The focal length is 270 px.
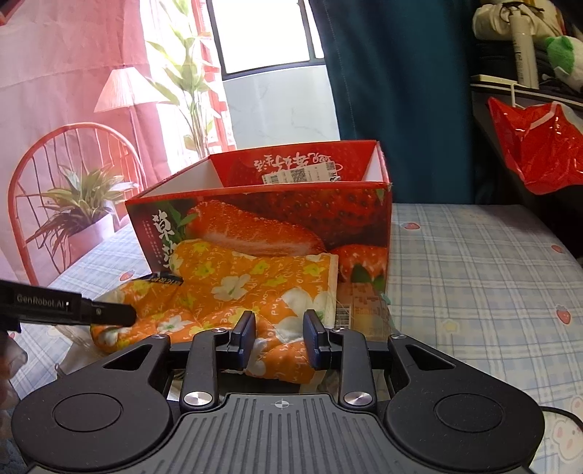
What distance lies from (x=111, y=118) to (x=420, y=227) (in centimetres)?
74.4

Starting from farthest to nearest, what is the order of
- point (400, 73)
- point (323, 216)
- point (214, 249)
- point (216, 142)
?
point (216, 142)
point (400, 73)
point (214, 249)
point (323, 216)

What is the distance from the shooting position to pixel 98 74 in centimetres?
46.4

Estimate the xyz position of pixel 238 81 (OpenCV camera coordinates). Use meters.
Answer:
(-0.312, -1.334, 1.767)

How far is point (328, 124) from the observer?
1888mm

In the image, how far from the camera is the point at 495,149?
381 millimetres

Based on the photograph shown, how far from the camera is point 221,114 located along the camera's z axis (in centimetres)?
97.2

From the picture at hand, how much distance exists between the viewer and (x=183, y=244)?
271mm

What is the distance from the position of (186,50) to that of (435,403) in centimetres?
108.0

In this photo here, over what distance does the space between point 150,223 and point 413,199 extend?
19.00 inches

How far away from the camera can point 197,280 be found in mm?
228

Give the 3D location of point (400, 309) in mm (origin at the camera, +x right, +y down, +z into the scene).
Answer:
(125, 55, 256)

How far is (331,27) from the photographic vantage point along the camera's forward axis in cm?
37.2

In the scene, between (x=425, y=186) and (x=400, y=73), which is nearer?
(x=400, y=73)

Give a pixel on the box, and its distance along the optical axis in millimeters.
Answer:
(292, 219), 244 millimeters

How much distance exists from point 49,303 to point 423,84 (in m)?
0.57

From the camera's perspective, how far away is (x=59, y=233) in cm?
46.5

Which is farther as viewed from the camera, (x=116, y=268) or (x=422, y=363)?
(x=116, y=268)
